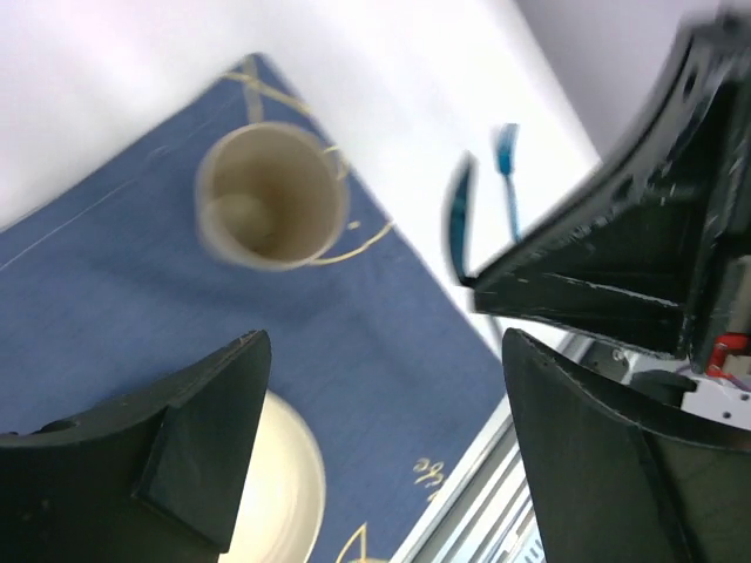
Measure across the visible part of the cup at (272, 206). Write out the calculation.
Real size ≈ 8.9 cm
Endpoints: (272, 122), (272, 270)
Size in the image = 270 − 122 = 148 px
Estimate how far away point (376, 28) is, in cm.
46.0
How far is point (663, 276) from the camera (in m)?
0.16
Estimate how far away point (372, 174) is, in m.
0.45
